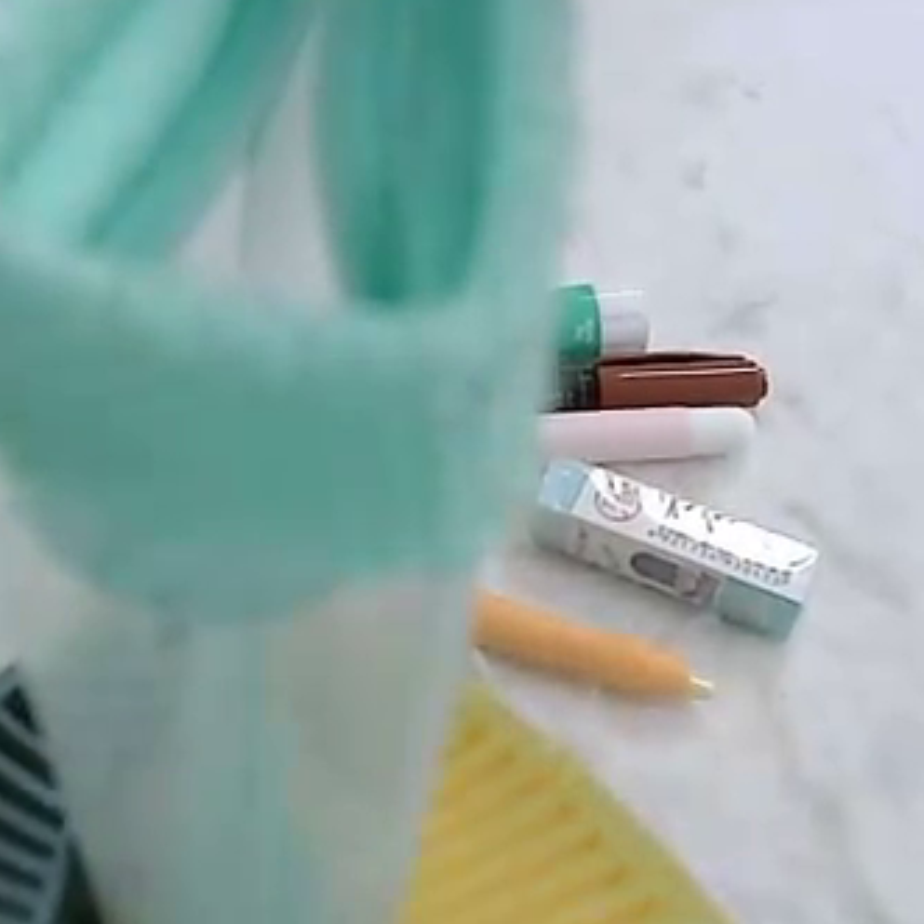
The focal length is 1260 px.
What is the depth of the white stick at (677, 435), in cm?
30.5
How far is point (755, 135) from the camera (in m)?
0.39
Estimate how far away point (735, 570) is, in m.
0.27
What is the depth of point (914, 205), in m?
0.36
